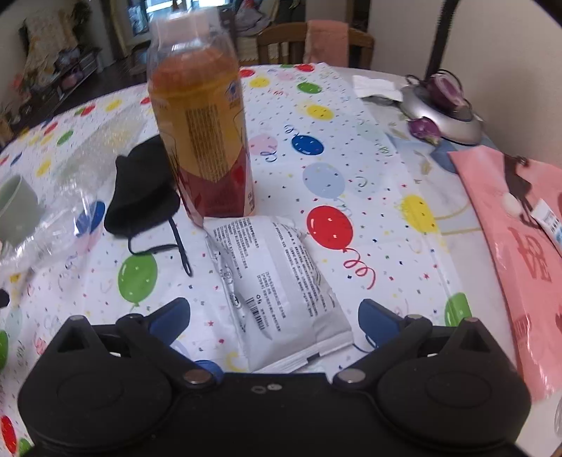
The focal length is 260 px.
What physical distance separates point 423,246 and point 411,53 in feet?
2.31

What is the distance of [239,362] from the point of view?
171 millimetres

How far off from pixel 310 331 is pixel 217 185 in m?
0.12

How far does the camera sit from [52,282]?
20.3 centimetres

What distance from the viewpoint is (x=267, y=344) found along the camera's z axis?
0.514 ft

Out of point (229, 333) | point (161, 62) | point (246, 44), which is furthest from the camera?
point (246, 44)

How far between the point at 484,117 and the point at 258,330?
1.971 ft

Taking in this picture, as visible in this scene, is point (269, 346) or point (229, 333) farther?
point (229, 333)

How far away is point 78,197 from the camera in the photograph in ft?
0.83

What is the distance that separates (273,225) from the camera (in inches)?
7.27

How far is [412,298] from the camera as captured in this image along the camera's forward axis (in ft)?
0.63

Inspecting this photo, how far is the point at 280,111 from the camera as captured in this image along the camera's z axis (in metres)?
0.35

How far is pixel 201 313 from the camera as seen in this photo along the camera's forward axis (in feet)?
0.63

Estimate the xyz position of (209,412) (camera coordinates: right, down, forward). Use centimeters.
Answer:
(-1.5, 3.8, 4.8)

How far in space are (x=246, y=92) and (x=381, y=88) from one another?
253 mm

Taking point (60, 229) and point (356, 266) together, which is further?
point (60, 229)

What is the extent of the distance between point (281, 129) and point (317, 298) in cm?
24.5

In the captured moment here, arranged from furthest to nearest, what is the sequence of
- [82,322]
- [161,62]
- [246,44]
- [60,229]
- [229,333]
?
[246,44], [60,229], [229,333], [161,62], [82,322]

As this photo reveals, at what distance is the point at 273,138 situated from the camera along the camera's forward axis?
1.023 feet

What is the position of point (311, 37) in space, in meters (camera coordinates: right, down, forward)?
(0.128, -0.723, 0.720)

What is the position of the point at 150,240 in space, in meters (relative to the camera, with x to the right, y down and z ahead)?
(-0.119, 0.000, 0.231)

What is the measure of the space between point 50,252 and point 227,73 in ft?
0.91
